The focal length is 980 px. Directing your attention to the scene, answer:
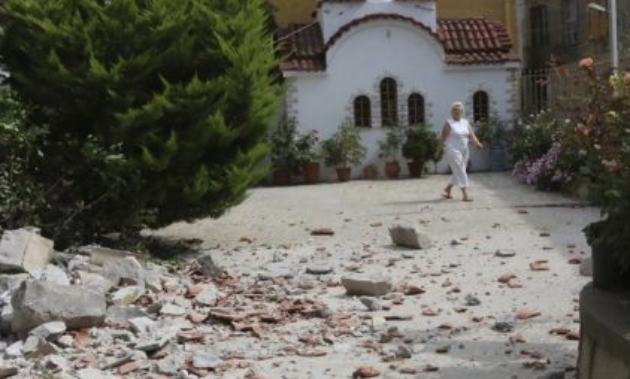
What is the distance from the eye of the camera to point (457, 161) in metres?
16.9

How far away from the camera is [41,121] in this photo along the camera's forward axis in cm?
1082

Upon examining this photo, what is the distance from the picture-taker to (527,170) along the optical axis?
1944 centimetres

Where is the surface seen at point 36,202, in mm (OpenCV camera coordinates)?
(-2905, 134, 10285)

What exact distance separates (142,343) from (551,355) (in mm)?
2923

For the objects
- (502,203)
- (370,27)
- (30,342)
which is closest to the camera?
(30,342)

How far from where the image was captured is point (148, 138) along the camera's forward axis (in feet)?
35.3

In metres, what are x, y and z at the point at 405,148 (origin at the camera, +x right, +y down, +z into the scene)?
(2.21, -1.00, 23.93)

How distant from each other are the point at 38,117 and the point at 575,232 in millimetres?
6712

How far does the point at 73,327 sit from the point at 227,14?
5.31m

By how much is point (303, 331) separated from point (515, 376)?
2.12m

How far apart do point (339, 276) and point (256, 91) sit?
8.82 ft

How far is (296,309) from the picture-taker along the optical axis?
846 cm

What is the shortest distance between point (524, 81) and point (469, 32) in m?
3.64

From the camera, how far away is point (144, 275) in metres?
9.54

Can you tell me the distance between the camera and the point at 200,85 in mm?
10942

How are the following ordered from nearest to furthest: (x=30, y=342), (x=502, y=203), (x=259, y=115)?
(x=30, y=342)
(x=259, y=115)
(x=502, y=203)

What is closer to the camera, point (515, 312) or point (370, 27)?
point (515, 312)

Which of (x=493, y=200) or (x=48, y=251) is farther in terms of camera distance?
(x=493, y=200)

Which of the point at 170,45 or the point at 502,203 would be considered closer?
the point at 170,45

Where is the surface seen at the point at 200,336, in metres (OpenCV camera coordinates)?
(-0.88, 1.14, 7.55)

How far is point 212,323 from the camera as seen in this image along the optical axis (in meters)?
8.11

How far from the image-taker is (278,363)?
22.3 feet
